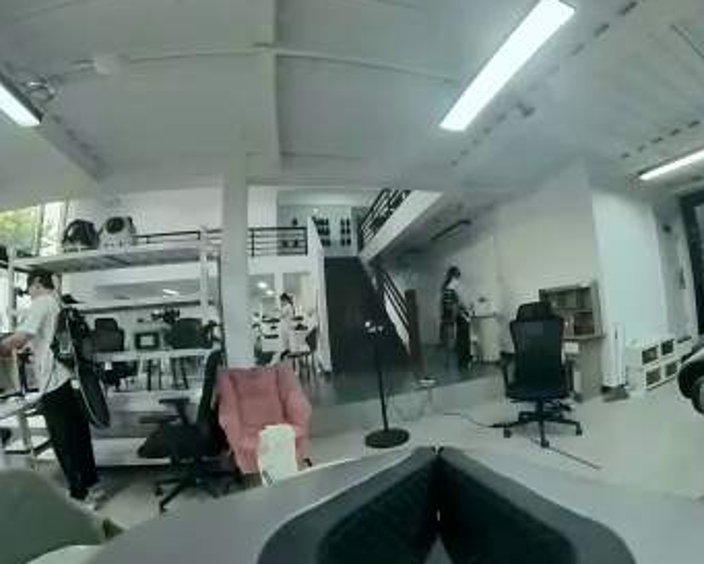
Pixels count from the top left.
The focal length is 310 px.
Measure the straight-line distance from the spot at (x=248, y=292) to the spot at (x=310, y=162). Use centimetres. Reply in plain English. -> The vector from the spot at (x=248, y=292) to the spot at (x=310, y=162) has a length of 146.5 cm.
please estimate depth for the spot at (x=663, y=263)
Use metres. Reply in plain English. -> The spot at (x=663, y=263) sits 2.998 m from the camera.
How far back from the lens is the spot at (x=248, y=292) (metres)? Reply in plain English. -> The spot at (x=248, y=292) lies at roughly 3.040 m from the camera.
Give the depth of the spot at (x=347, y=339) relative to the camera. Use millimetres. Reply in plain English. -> The spot at (x=347, y=339) sits 5396 mm from the camera.
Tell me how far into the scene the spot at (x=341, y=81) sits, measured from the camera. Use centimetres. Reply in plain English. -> From the lens, the spot at (x=341, y=81) is about 216.0 cm away.
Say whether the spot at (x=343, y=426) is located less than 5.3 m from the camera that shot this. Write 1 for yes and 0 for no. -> 1
